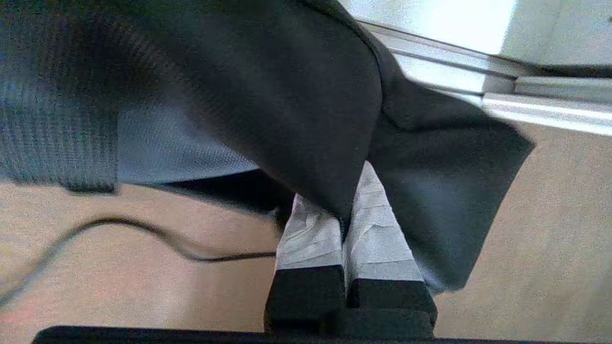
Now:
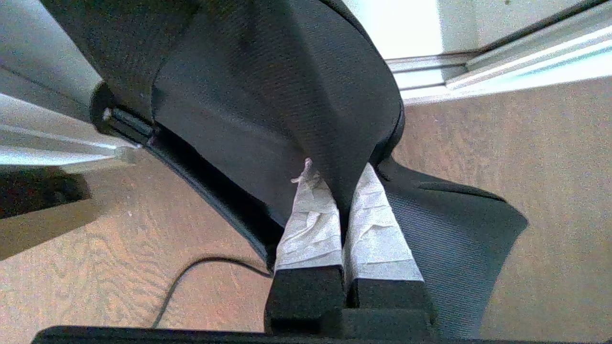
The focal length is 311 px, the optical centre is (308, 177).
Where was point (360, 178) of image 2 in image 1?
on the gripper
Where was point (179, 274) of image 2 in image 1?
[68, 233]
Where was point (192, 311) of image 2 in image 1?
[81, 277]
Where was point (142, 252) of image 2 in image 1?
[16, 194]
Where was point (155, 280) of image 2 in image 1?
[32, 230]
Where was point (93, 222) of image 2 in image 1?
out of view
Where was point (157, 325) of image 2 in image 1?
[25, 287]
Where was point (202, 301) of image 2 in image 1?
[97, 268]
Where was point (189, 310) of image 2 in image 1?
[76, 275]
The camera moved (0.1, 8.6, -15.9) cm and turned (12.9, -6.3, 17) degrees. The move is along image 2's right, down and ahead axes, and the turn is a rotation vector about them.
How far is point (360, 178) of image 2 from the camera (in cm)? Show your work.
Match in image 1: it moves with the camera, so can't triangulate
Depth by eye ≈ 10.8 cm
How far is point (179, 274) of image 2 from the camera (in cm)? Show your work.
Match in image 1: (68, 233)
Lens distortion: small
With the camera's turn undone = (68, 233) rotated by (-12.9, 6.3, -17) degrees = (136, 368)
Shift in y = 368 − 274 = 94 px
Pixels from centre = 368 − 177 = 191 px
Depth = (focal length × move down − pixels from centre × move ahead) / shift = (311 × 8.6 − 191 × (-15.9)) / 94 = (2674.6 − (-3036.9)) / 94 = 5711.5 / 94 = 60.8 cm
